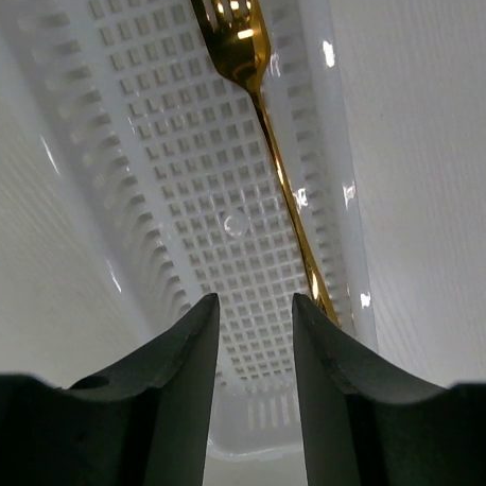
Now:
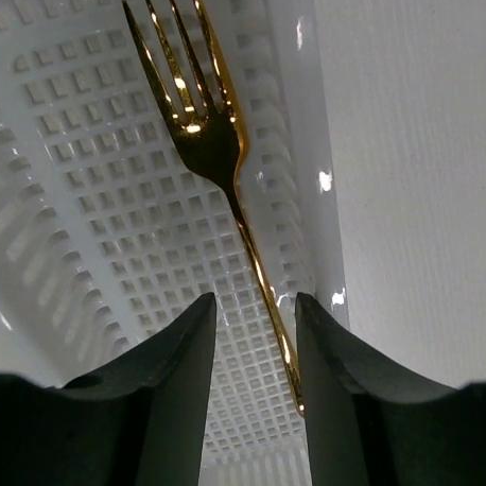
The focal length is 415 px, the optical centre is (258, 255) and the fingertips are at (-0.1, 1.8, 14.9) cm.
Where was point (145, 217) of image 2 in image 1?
[184, 121]
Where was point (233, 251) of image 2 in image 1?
[258, 158]
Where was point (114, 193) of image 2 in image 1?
[158, 100]
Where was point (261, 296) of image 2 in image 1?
[284, 205]
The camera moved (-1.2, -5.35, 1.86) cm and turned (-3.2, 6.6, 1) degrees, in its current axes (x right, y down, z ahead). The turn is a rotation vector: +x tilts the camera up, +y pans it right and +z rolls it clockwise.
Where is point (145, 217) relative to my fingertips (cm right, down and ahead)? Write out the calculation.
In image 1: (184, 121)
Lens distortion: small
Without the rotation = (184, 121) rotated by (3.2, -6.6, -1) degrees = (129, 92)
Disparity in y = 92 − 217 = -125 px
Pixels from centre = 92 − 255 = -163 px
Depth = (focal length × move down − pixels from centre × move ahead) ÷ disparity = (415 × (-5.35) − (-163) × 1.86) ÷ (-125) = (-2220.25 − (-303.18)) ÷ (-125) = -1917.07 ÷ (-125) = 15.3 cm
Right of the camera = (x − centre x) × depth ÷ focal length = (145 − 258) × 15.3 ÷ 415 = -4.2 cm
Down from the camera = (y − centre y) × depth ÷ focal length = (217 − 255) × 15.3 ÷ 415 = -1.4 cm
Offset = (right, down, depth) − fingertips = (-4.2, -1.4, 15.3) − (-0.1, 1.8, 14.9) = (-4.1, -3.2, 0.4) cm
Between the fingers? no
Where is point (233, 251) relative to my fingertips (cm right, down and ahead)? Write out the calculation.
In image 1: (258, 158)
Lens distortion: small
Without the rotation = (258, 158) rotated by (3.2, -6.6, -1) degrees = (208, 133)
Disparity in y = 133 − 251 = -118 px
Pixels from centre = 133 − 255 = -122 px
Depth = (focal length × move down − pixels from centre × move ahead) ÷ disparity = (415 × (-5.35) − (-122) × 1.86) ÷ (-118) = (-2220.25 − (-226.92)) ÷ (-118) = -1993.33 ÷ (-118) = 16.9 cm
Right of the camera = (x − centre x) × depth ÷ focal length = (233 − 258) × 16.9 ÷ 415 = -1.0 cm
Down from the camera = (y − centre y) × depth ÷ focal length = (251 − 255) × 16.9 ÷ 415 = -0.2 cm
Offset = (right, down, depth) − fingertips = (-1.0, -0.2, 16.9) − (-0.1, 1.8, 14.9) = (-0.9, -2.0, 2.0) cm
Between the fingers? no
